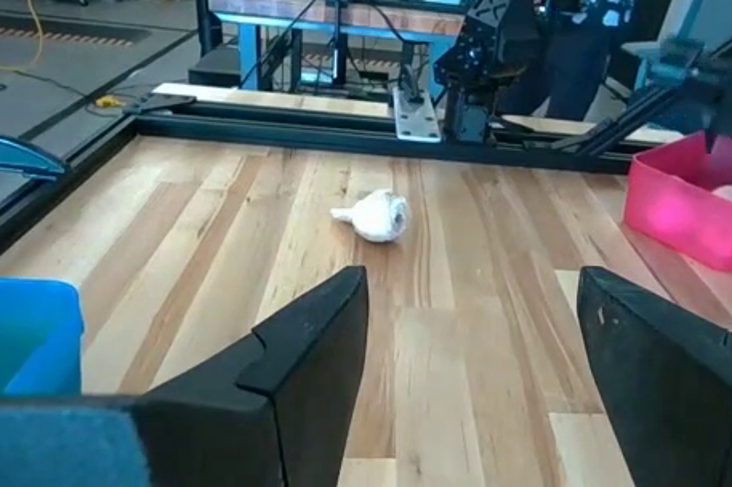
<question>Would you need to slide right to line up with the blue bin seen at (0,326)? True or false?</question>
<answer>false</answer>
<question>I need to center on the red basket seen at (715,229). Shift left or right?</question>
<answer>The answer is right.</answer>
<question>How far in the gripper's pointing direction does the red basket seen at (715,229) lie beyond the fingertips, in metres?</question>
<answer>That'd be 0.311 metres.</answer>
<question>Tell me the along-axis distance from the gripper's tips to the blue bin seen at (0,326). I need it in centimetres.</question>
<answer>It's 11.6 centimetres.</answer>
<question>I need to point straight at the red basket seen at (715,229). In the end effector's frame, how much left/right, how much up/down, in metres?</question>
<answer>It's 0.230 metres to the right and 0.116 metres down in the gripper's frame.</answer>
